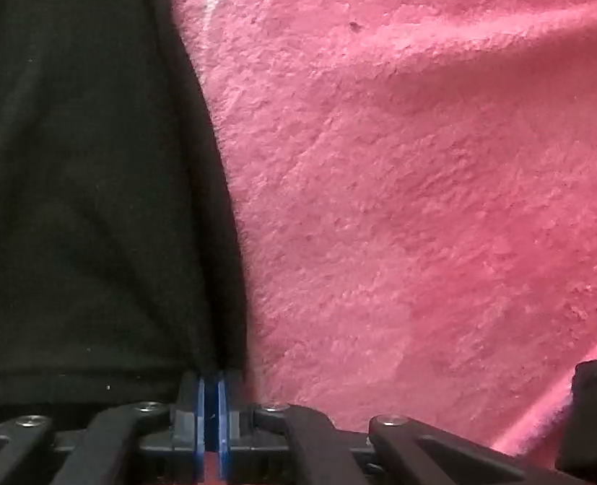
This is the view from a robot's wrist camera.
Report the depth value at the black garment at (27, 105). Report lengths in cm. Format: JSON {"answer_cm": 18.6}
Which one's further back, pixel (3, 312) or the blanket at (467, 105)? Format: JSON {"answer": "pixel (3, 312)"}
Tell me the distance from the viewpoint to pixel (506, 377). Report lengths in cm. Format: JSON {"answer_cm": 14.7}
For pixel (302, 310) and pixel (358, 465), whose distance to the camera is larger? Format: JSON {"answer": "pixel (302, 310)"}
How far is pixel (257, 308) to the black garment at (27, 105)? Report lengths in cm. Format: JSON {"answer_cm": 11.9}
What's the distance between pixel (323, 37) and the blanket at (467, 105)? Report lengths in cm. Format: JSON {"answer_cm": 5.1}
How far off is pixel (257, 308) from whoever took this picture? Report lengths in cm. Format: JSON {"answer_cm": 17.6}
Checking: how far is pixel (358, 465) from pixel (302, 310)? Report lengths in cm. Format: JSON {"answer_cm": 9.1}
